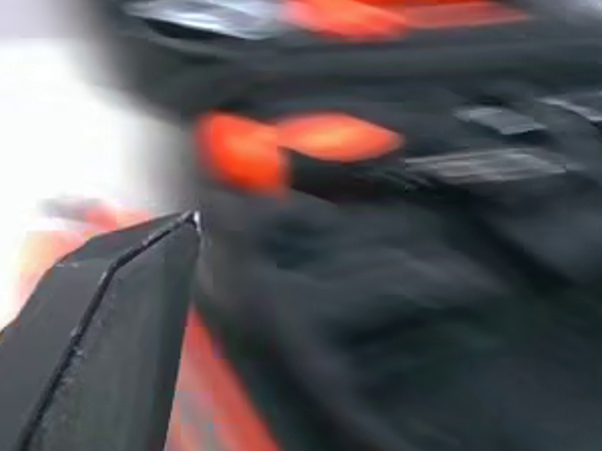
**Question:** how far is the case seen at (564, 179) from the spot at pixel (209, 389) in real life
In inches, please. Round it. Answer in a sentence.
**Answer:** The direct distance between the spot at pixel (209, 389) and the case seen at (564, 179) works out to 4 in.

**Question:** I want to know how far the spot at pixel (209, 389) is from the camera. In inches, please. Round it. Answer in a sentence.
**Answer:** In this image, the depth of the spot at pixel (209, 389) is roughly 7 in.

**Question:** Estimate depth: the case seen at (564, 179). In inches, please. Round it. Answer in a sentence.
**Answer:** The case seen at (564, 179) is at a depth of 8 in.

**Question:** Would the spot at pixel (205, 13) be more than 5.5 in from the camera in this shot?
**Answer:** Yes

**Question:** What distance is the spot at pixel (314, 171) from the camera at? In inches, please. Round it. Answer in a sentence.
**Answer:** From the lens, the spot at pixel (314, 171) is about 8 in away.

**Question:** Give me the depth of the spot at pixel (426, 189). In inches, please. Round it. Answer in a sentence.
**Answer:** Along the camera's viewing axis, the spot at pixel (426, 189) is 8 in out.

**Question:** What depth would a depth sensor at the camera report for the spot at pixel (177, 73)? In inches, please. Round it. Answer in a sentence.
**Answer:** Measured from the camera, the spot at pixel (177, 73) is 10 in away.

